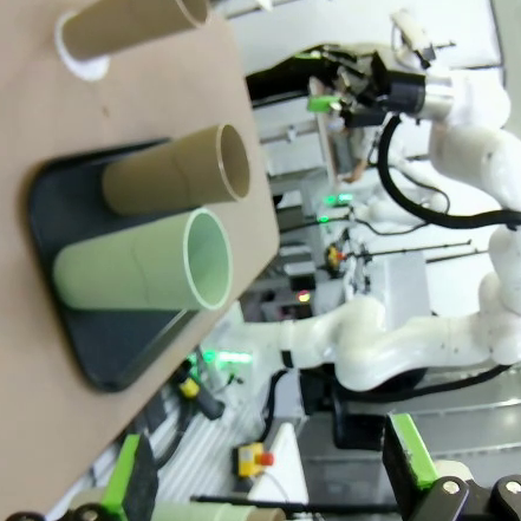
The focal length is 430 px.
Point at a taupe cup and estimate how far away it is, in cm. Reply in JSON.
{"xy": [199, 169], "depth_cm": 41.4}
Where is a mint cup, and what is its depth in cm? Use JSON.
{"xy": [167, 264], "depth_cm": 33.2}
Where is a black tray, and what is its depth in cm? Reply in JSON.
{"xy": [114, 343], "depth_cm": 47.5}
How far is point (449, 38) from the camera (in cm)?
286.1
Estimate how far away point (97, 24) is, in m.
0.39
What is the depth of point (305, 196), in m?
2.42
